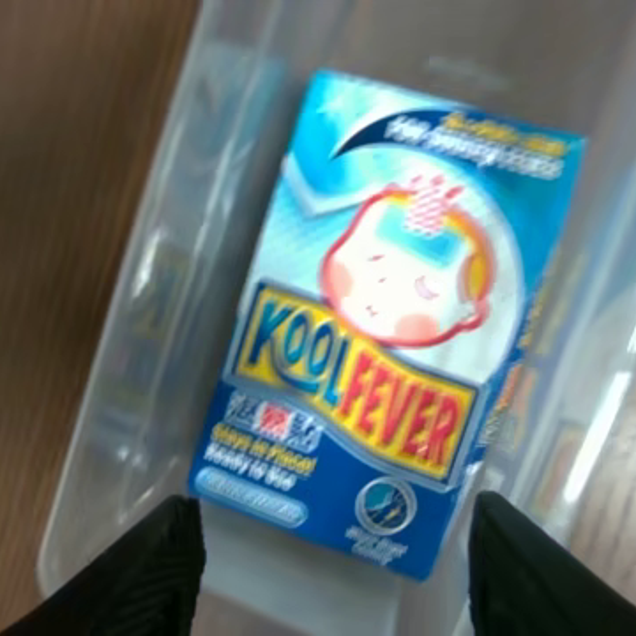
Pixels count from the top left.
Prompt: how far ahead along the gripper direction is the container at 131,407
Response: It's 151 millimetres.

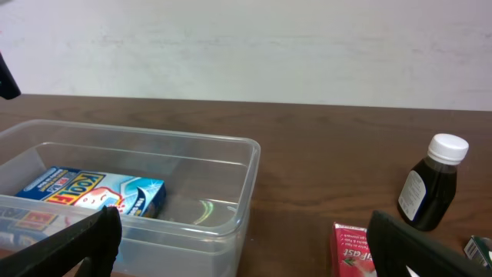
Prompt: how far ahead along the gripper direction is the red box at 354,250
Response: It's 97 millimetres.

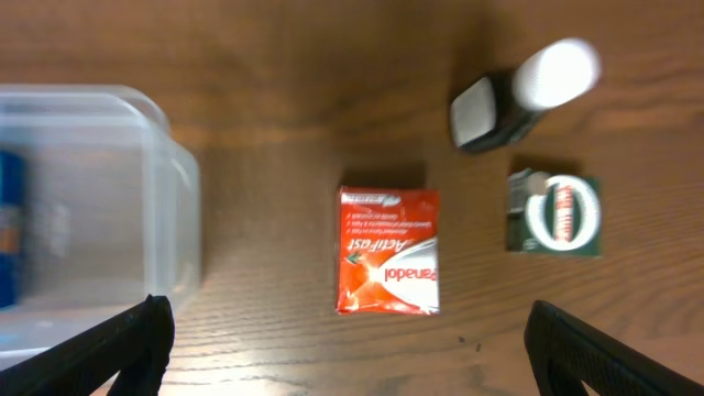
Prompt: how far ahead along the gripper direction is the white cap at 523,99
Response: It's 129 millimetres.

